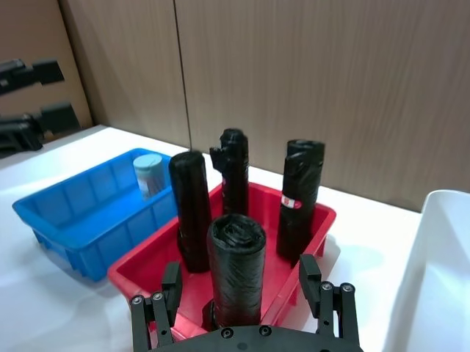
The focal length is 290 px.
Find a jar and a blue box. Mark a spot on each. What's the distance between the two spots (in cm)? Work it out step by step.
Jar: pixel (150, 174), depth ≈ 49.1 cm
Blue box: pixel (65, 213), depth ≈ 48.2 cm
Offset in the image plane ≈ 15.5 cm
Depth offset = 49.1 − 48.2 = 0.9 cm
Straight-line distance = √(offset in the image plane² + depth offset²) = √(15.5² + 0.9²) = 15.5 cm
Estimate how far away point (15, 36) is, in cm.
69.7
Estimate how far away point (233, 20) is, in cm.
52.6
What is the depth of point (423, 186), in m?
0.474
